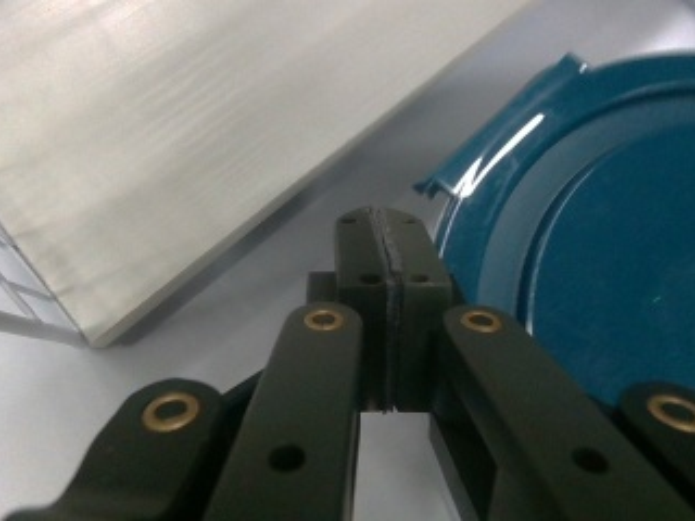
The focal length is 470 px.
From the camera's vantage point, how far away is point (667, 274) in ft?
0.320

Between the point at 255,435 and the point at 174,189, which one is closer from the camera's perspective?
the point at 255,435

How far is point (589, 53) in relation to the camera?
0.199 meters

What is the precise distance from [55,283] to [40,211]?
25mm

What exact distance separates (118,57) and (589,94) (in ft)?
0.511

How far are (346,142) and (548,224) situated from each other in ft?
0.277

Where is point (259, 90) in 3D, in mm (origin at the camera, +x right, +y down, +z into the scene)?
(-31, -61, 167)

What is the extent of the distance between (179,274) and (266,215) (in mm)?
34

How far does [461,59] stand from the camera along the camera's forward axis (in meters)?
0.179

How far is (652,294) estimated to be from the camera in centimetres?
9.7

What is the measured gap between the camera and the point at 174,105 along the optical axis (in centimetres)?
16.4

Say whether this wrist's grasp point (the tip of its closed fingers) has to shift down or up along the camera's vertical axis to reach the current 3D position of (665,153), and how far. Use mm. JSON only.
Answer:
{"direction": "up", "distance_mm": 24}

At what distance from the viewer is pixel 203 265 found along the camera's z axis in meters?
0.152

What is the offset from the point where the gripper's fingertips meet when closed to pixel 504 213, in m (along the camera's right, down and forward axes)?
(0.023, -0.012, -0.015)

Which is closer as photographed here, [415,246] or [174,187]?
[415,246]

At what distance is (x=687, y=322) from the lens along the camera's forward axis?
0.319ft

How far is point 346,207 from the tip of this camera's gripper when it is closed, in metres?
0.065

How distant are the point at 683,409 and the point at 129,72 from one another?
0.183 m

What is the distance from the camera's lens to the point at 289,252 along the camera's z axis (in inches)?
6.52

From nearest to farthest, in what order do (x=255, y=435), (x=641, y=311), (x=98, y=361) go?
(x=255, y=435) → (x=641, y=311) → (x=98, y=361)

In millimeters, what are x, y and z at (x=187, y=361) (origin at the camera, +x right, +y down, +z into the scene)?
(-52, 33, 153)

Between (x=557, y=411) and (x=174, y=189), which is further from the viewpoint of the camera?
(x=174, y=189)

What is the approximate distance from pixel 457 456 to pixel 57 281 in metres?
0.131

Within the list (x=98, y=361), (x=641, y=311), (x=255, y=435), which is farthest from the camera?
(x=98, y=361)

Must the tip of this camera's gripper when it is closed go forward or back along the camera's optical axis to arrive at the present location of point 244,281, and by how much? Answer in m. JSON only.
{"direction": "forward", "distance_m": 0.050}

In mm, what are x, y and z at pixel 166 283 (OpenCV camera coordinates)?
(-57, 7, 146)

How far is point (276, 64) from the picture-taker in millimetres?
171
